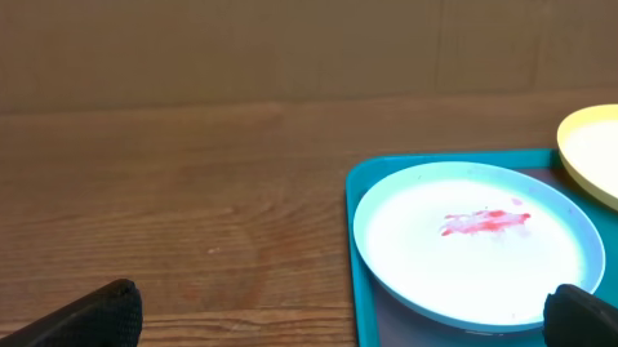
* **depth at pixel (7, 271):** 36.1 cm
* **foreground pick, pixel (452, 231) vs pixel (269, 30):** pixel (452, 231)
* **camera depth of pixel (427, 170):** 39.5 cm
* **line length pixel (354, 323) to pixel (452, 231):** 11.8 cm
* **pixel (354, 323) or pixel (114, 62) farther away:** pixel (114, 62)
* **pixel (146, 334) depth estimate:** 29.5 cm
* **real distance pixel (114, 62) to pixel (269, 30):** 22.4 cm
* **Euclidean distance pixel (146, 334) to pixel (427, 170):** 26.8 cm
